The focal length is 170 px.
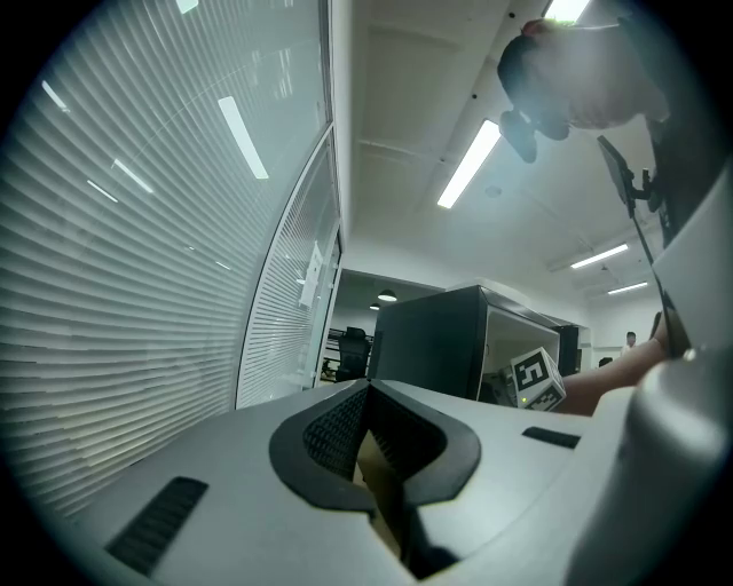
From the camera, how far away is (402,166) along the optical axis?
2.132m

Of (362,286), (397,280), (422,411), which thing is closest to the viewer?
(422,411)

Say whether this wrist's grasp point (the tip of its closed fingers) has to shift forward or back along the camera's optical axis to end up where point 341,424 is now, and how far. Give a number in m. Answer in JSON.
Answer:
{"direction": "back", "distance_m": 0.033}

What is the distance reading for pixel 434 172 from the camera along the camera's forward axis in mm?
2110

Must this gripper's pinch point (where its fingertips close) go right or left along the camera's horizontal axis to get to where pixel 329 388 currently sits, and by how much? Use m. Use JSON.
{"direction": "left", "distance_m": 0.031}

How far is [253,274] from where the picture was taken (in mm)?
586

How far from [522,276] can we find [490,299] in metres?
4.272

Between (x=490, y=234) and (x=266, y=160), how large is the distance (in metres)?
3.721

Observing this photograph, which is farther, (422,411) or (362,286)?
(362,286)

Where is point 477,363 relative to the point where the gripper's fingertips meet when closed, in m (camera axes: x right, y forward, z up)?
(0.126, 0.075, -0.030)

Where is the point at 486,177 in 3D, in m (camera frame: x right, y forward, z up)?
(1.690, 1.915, 1.694)

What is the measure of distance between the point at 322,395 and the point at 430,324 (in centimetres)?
23.3

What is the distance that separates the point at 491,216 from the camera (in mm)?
2514

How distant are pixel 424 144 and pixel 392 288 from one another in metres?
2.583

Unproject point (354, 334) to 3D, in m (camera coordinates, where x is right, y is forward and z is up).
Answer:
(-0.195, 2.393, -0.553)

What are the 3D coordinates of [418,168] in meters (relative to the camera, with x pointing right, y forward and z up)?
(0.723, 2.115, 1.832)

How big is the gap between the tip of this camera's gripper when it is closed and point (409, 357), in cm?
22.0

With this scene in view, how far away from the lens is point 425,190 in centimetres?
245.0

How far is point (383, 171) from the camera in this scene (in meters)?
2.262

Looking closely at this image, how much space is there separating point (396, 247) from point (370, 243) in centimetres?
46.1

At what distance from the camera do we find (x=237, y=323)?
20.82 inches

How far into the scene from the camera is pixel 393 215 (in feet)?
9.849

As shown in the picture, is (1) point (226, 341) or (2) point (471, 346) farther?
(1) point (226, 341)

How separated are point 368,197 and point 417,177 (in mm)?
914

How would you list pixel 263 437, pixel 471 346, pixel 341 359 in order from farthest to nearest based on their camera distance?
pixel 341 359
pixel 471 346
pixel 263 437

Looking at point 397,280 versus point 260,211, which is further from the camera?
point 397,280

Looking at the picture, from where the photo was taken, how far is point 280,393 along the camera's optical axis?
0.986 meters
